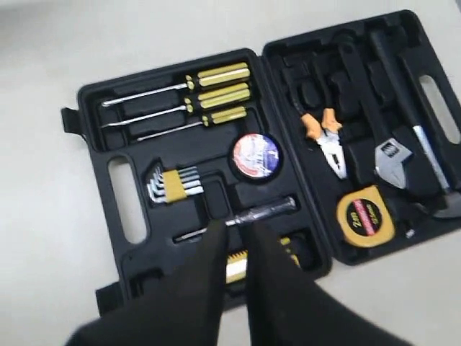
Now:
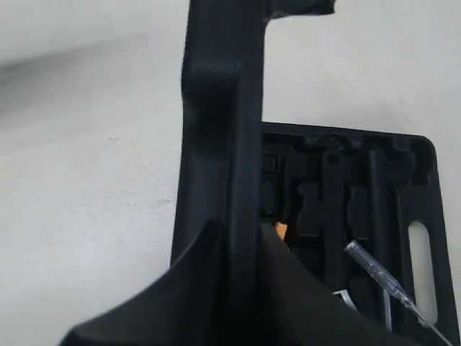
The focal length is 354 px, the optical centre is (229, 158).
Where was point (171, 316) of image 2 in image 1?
on the gripper
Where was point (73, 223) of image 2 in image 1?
[55, 162]
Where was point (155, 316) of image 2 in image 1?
on the gripper
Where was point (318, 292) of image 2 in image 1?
on the gripper
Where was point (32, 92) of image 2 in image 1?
[18, 45]
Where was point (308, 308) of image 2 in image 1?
on the gripper
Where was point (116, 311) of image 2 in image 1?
on the gripper
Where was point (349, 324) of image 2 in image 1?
on the gripper
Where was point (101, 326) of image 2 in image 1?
on the gripper
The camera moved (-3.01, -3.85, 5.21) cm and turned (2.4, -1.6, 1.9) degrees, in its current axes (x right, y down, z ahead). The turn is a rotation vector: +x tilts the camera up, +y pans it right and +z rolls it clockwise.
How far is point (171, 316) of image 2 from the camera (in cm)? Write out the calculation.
Match in image 1: it moves with the camera, so can't triangulate
Depth by eye ≈ 6.2 cm
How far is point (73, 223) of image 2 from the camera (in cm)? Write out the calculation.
Match in image 1: (55, 162)
Lens distortion: small
Corrected for the turn = (55, 162) rotated by (-2.4, 1.6, -1.9) degrees = (67, 182)
Parallax in y = 182 - 223 = -41 px
Pixels from centre = 182 - 158 = 24 px
Depth = (focal length × move down - pixels from centre × move ahead) / parallax = (354 × (-3.85) - 24 × 5.21) / (-41) = (-1362.9 - 125.04) / (-41) = -1487.94 / (-41) = 36.3 cm
